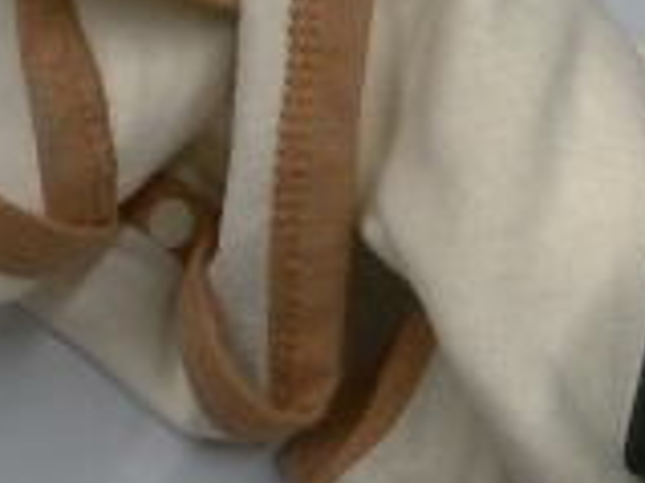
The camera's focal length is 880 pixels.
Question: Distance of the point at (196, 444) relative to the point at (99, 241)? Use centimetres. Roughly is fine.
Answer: Estimated: 4 centimetres.

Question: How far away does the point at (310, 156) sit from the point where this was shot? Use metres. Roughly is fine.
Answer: Around 0.12 metres.

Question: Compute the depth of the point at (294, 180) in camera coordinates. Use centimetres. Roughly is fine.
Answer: The camera is 12 centimetres from the point at (294, 180).

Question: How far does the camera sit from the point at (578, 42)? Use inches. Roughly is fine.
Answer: The point at (578, 42) sits about 5 inches away.

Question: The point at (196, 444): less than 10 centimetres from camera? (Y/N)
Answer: N.

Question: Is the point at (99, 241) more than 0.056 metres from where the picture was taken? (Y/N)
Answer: Y.

